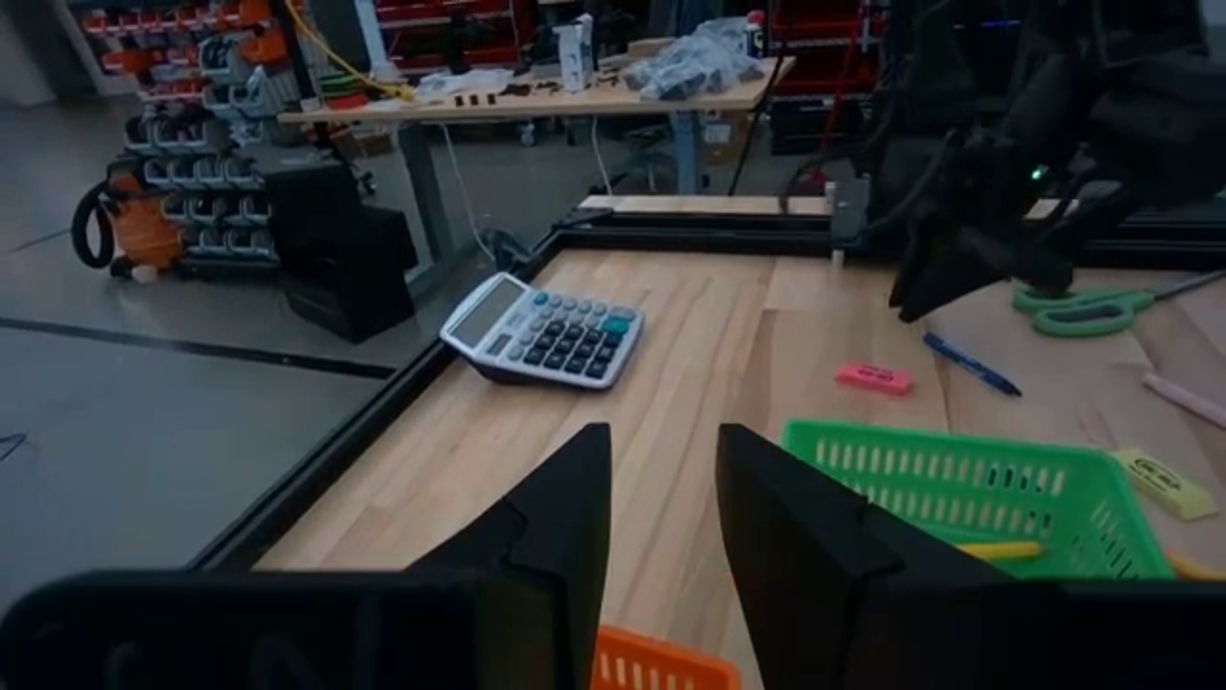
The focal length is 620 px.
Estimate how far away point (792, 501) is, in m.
0.075
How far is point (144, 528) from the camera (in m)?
1.627
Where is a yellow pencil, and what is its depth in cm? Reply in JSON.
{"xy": [1010, 549], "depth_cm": 30.3}
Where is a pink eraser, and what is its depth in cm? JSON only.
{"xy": [878, 380], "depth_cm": 44.0}
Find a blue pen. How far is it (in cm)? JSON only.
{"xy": [947, 351], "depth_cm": 46.3}
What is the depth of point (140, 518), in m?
1.658
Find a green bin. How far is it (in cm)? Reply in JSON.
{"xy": [981, 489], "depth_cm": 31.1}
